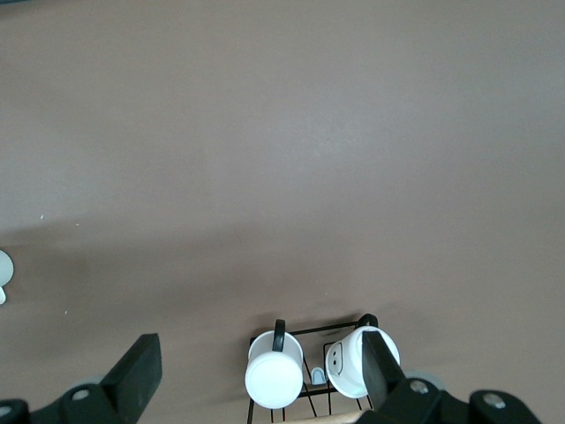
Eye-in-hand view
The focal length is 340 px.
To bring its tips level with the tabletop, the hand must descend 472 millimeters.
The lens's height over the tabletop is 628 millimeters.
